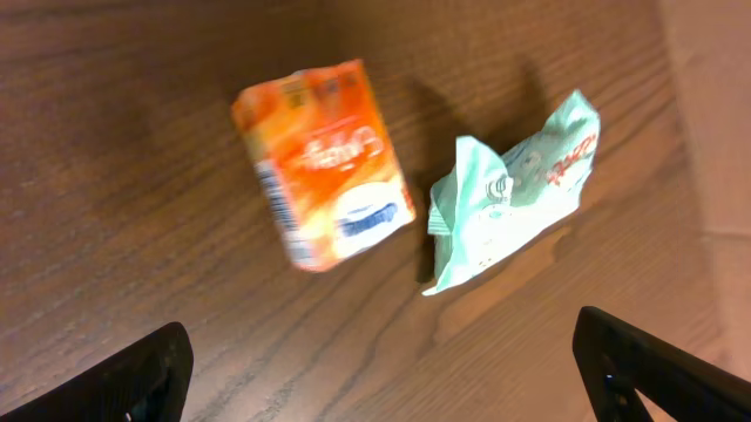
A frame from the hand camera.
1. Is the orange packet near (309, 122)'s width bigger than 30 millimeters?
Yes
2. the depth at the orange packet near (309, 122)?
It's 0.151 meters away.
